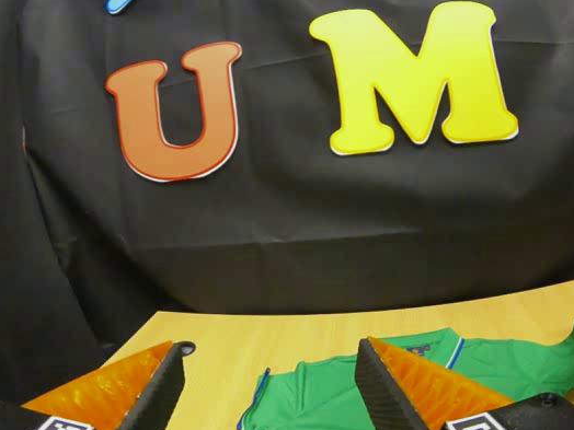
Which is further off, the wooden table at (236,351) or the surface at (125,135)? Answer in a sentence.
The surface at (125,135) lies farther out.

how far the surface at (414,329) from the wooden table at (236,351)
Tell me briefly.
Roughly 308 mm.

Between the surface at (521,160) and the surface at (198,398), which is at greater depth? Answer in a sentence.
The surface at (521,160) sits farther back.

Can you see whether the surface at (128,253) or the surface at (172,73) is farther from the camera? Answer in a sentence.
That's the surface at (128,253).

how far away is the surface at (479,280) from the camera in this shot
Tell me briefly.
Roughly 593 mm.

